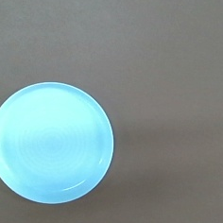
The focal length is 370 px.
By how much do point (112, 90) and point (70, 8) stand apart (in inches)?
5.22

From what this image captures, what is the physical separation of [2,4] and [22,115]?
16.0 centimetres

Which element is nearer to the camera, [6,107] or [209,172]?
[6,107]

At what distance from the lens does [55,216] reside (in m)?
0.568

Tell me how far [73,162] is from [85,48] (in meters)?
0.173

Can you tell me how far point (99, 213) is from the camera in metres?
0.575

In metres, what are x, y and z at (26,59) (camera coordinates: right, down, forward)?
(-0.125, -0.076, 0.537)

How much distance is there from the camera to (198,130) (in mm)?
575

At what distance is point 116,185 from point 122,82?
161 mm

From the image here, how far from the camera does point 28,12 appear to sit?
529 mm

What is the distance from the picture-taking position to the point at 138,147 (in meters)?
0.569

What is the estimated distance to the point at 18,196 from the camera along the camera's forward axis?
558 millimetres

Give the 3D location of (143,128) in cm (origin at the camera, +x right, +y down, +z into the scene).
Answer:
(4.9, 2.6, 56.6)

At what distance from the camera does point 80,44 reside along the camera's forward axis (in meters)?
0.542

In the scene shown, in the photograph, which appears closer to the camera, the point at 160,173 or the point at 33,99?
the point at 33,99

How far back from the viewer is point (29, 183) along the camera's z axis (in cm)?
55.3
